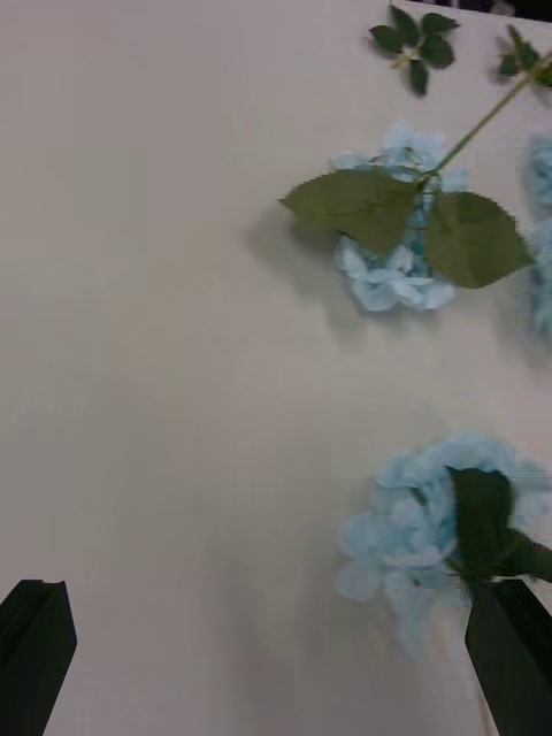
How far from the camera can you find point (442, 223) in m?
0.385

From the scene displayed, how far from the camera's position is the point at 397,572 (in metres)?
0.343

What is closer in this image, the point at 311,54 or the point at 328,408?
the point at 328,408

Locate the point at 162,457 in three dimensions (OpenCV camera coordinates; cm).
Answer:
(-7.5, 6.0, 30.6)

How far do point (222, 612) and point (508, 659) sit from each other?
24.4cm

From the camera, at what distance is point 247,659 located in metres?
0.292

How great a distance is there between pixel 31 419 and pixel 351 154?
356 millimetres

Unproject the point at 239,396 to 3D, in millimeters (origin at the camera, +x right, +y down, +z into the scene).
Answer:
(-25, 21, 336)

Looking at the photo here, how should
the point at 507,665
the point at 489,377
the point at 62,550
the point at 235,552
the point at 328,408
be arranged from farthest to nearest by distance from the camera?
the point at 489,377 > the point at 328,408 > the point at 235,552 > the point at 62,550 > the point at 507,665

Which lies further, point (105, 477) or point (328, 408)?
point (328, 408)

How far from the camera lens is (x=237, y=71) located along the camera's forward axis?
1.359 feet

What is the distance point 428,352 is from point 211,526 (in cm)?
24.1

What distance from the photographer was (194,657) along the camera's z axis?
0.282m

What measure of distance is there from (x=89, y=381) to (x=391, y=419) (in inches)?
9.30

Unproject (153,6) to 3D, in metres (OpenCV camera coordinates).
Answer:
(-0.108, -0.325, 0.400)

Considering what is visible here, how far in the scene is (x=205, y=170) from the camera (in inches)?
14.77

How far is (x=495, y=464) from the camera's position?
0.976 ft

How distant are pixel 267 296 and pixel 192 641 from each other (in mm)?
250

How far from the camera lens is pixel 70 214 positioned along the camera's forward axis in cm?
32.7

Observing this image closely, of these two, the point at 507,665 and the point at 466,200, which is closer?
the point at 507,665

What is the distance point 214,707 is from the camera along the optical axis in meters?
0.279

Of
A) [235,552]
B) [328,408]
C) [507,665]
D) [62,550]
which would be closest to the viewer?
[507,665]

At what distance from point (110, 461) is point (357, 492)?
0.599ft
